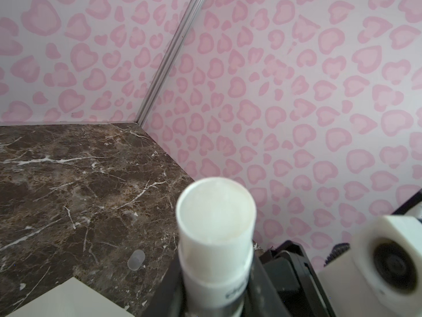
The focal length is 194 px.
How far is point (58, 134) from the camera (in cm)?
52.4
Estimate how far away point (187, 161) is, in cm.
81.6
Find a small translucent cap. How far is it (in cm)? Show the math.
Position in the image: (136, 259)
Edge pixels: (130, 269), (142, 250)
Apparent size = sqrt((142 - 130)**2 + (269 - 250)**2) = 22 px
Physical size ~ 4.2 cm
Distance from the camera = focal length * physical size / apparent size = 194 * 4.2 / 22 = 37.0 cm
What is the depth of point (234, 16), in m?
0.69
